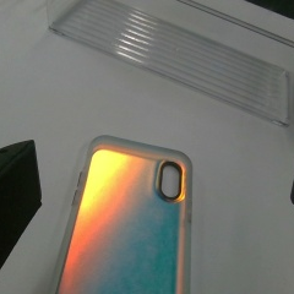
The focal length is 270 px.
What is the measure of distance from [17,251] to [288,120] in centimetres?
24.9

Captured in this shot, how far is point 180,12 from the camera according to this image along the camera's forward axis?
1.039 feet

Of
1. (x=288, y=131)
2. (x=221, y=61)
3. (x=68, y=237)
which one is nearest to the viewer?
(x=68, y=237)

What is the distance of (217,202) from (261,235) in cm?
3.6

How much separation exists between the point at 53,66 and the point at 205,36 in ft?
0.57

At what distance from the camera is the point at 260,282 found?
16.7cm

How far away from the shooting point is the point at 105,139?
19.8cm

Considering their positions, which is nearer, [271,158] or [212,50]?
[271,158]

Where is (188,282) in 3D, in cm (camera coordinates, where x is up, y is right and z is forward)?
(-8.0, 2.4, 15.7)

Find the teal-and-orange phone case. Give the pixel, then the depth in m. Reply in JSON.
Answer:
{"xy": [129, 225], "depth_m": 0.167}

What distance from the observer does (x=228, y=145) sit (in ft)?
0.73

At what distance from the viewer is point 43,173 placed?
172mm

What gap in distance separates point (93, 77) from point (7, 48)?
0.08 meters

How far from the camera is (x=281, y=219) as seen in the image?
0.20 m

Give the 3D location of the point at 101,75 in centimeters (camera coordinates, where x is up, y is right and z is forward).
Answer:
(6.3, -4.1, 23.3)

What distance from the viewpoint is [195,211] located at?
0.18 metres

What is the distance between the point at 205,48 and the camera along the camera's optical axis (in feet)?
0.95

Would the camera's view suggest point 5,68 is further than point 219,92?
No
